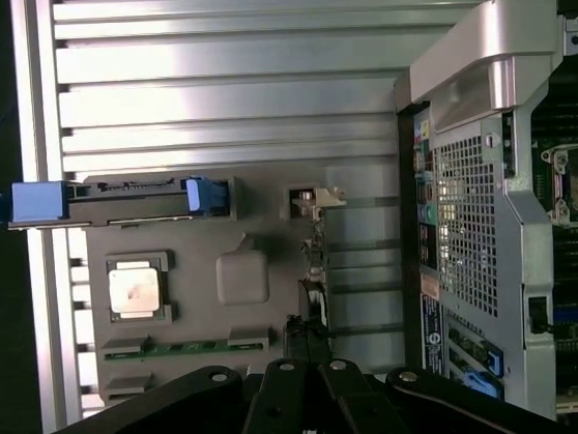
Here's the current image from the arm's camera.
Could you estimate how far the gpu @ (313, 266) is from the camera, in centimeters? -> It's roughly 30.7 centimeters from the lens.
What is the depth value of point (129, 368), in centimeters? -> I'd estimate 37.2 centimeters.
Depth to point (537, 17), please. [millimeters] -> Somewhere near 208 millimeters.
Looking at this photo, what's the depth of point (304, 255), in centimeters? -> The camera is 37.6 centimeters from point (304, 255).
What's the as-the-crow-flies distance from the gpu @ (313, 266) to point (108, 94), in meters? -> Close to 0.244 meters.
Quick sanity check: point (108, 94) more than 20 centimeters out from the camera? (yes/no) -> yes
